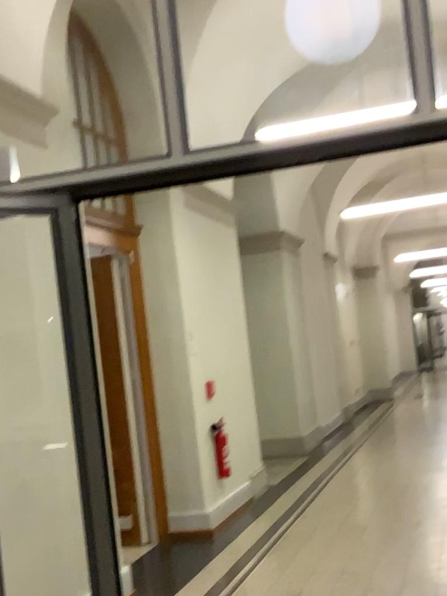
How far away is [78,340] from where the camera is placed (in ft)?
10.5

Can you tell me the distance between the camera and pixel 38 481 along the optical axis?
185 inches

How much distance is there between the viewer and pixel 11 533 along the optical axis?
4.49 m

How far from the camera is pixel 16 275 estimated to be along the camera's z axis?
4.02 metres

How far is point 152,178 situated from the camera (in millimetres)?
3111

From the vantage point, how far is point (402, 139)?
309 centimetres

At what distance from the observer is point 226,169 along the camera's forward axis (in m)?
3.21

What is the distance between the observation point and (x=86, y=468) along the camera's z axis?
10.5 feet

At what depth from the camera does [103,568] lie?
318 centimetres
